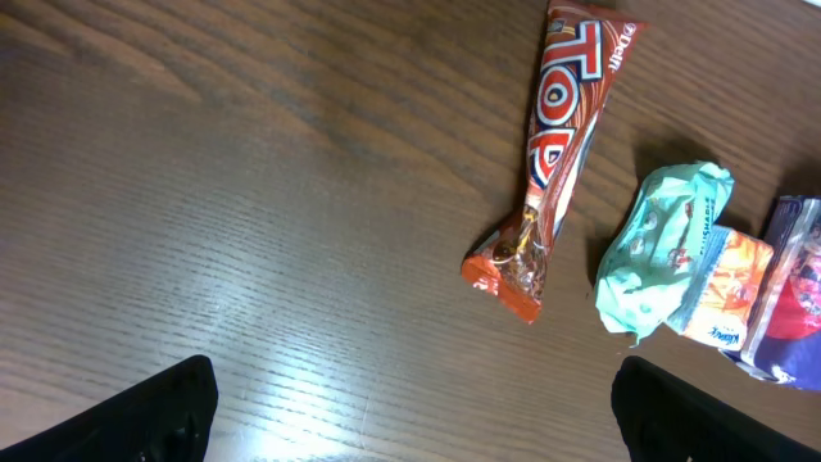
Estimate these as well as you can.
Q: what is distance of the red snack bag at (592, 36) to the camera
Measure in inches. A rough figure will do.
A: Approximately 8 in.
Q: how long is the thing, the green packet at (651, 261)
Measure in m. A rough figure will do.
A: It comes to about 0.11 m.
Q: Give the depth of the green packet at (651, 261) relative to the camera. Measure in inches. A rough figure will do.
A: I'd estimate 9 in.
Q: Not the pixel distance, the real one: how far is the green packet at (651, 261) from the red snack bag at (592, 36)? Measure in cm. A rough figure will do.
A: About 13 cm, straight-line.
